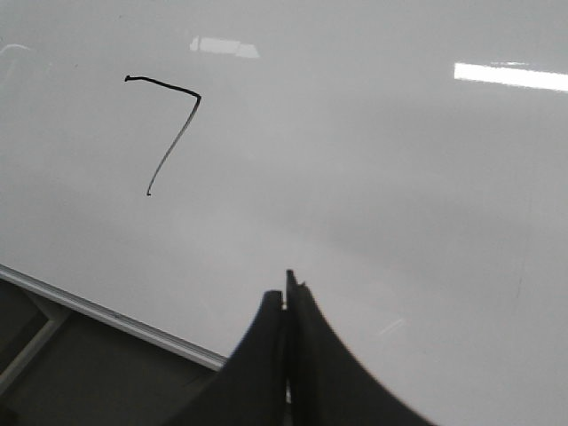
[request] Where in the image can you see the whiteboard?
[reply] 399,177
